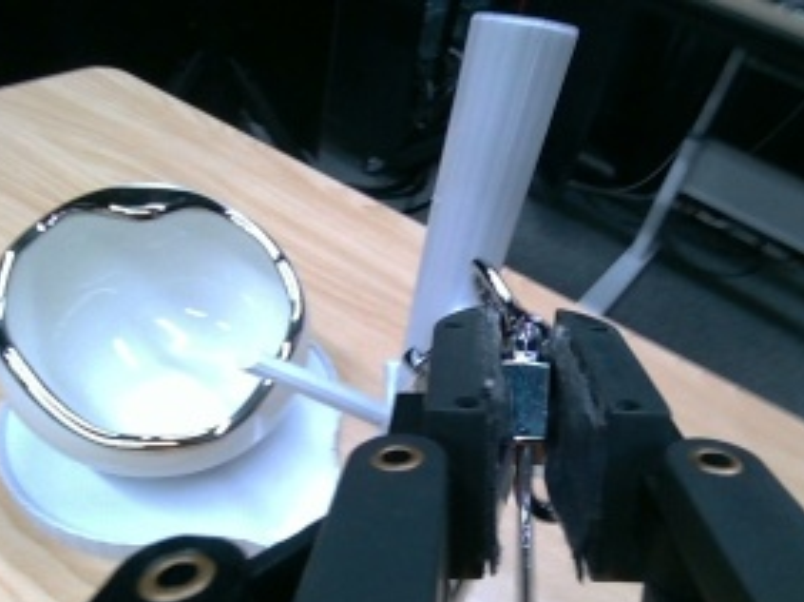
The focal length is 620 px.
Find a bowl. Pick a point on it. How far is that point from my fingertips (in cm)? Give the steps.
Where the fingertips would meet: at (518, 378), depth ≈ 11.2 cm
Bowl: at (143, 298), depth ≈ 31.7 cm
Forward = object depth − fingertip depth = 31.7 − 11.2 = 20.5 cm
Right of the fingertips ≈ -17.6 cm
Down from the fingertips ≈ -2.9 cm
Straight-line distance = √(forward² + right² + down²) = √(20.5² + (-17.6)² + (-2.9)²) = 27.2 cm
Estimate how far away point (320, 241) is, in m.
0.480
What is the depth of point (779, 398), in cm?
143.5
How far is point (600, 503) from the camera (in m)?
0.079
